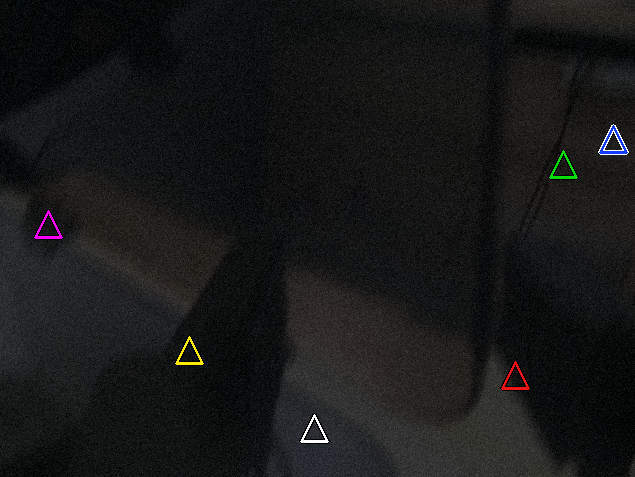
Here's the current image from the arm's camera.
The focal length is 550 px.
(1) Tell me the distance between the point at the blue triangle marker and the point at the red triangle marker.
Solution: Roughly 122.5 cm
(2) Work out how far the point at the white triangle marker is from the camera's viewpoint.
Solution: Roughly 12.3 cm
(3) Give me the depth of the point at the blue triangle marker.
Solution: Roughly 113.1 cm
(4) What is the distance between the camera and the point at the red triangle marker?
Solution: Roughly 9.0 cm
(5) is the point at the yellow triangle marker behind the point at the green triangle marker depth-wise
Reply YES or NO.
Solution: NO
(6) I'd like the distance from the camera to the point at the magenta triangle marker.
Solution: Roughly 20.0 cm
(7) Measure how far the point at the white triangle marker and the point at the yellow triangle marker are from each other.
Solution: Roughly 6.1 cm
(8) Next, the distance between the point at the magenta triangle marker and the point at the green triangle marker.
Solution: Roughly 122.1 cm
